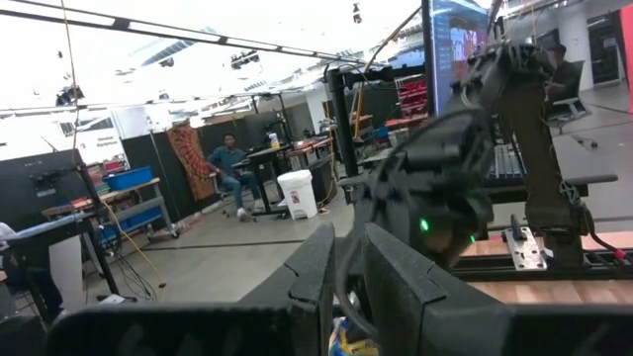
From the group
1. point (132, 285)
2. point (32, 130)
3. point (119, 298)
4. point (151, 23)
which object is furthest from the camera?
point (32, 130)

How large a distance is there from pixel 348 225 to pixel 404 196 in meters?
3.399

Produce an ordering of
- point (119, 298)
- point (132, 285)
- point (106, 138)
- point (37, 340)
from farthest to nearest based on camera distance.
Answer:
point (106, 138), point (132, 285), point (119, 298), point (37, 340)

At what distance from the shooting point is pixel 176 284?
10.772 feet

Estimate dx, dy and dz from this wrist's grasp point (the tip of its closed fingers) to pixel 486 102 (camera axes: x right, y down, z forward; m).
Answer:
(0.167, -0.103, 0.230)

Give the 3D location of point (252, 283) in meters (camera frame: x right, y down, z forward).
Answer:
(-0.601, 0.923, 2.883)

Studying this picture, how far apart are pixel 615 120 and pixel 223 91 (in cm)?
582.1

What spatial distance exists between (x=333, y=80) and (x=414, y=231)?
3.278 feet

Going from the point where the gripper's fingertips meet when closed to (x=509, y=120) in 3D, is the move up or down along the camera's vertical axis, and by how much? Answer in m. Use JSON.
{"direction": "up", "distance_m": 0.111}

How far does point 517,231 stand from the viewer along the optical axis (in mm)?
695

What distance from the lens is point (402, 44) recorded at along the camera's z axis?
4.448 metres

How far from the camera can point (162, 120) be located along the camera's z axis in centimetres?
535.4

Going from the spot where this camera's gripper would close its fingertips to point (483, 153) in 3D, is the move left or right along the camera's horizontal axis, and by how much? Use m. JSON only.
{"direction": "right", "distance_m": 0.133}

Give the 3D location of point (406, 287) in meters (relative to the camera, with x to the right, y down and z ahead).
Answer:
(0.018, 0.022, 0.066)

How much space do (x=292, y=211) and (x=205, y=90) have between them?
9.008ft

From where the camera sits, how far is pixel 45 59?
13.205ft

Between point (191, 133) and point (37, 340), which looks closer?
point (37, 340)

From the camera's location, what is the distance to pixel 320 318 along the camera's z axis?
62 mm

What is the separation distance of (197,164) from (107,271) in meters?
2.654

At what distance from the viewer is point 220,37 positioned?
4325 mm

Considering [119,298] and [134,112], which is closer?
[119,298]

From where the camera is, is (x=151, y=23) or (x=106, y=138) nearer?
(x=151, y=23)

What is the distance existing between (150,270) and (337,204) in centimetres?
247.9

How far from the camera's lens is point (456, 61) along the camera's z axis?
95.1 centimetres

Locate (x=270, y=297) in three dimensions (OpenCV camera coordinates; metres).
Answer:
(-0.009, 0.022, 0.060)

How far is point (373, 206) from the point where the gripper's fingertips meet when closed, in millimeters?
147

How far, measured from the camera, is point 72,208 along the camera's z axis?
103.06 inches
